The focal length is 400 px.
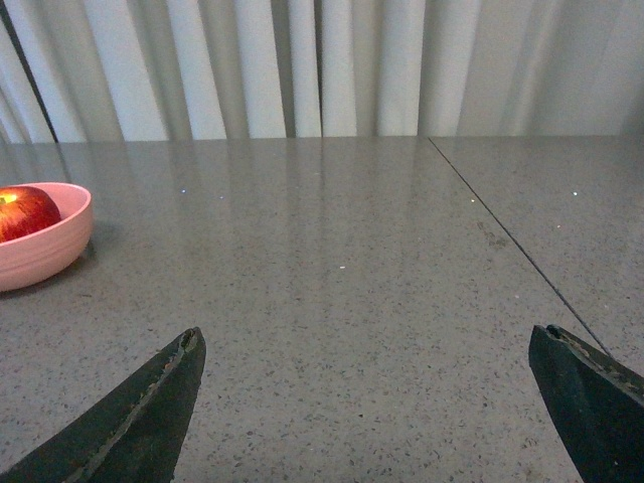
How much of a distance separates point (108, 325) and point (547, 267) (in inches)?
14.18

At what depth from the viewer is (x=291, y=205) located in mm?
468

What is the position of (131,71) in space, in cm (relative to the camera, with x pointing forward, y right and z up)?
(66.7, -32.1, 29.3)

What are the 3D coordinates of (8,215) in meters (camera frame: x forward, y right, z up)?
(0.312, -0.247, 0.024)

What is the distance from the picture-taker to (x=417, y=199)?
18.89 inches

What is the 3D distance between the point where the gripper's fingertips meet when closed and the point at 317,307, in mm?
205

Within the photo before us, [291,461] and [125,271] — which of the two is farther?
[125,271]

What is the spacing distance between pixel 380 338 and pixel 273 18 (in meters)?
0.585

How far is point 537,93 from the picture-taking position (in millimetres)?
715

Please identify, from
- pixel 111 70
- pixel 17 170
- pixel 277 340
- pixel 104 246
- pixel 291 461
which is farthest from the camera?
pixel 111 70

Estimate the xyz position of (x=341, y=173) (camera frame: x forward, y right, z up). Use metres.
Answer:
(0.560, 0.026, 0.102)

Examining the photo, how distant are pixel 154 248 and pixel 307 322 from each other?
0.619 ft

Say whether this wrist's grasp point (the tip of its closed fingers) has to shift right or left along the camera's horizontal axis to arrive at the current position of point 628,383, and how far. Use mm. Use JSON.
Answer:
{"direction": "right", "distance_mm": 50}

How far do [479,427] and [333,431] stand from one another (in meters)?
0.078

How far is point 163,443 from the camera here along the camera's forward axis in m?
0.079

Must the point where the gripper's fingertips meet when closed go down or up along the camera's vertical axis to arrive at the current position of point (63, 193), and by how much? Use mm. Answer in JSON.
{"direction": "up", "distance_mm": 73}

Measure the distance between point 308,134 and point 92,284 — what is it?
487 mm

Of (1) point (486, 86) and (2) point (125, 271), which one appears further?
(1) point (486, 86)

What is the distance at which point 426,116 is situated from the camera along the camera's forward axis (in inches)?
28.54

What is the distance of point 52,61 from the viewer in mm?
667

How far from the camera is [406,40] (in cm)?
64.4

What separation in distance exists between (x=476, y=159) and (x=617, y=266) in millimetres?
301

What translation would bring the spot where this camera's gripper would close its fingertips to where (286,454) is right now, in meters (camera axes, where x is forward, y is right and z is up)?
(0.101, -0.026, -0.083)

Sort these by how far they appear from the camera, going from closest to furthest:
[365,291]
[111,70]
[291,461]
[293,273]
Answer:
[291,461], [365,291], [293,273], [111,70]

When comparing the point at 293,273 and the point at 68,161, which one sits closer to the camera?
the point at 293,273

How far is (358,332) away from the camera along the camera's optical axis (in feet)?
0.914

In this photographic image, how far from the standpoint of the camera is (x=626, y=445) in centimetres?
7.3
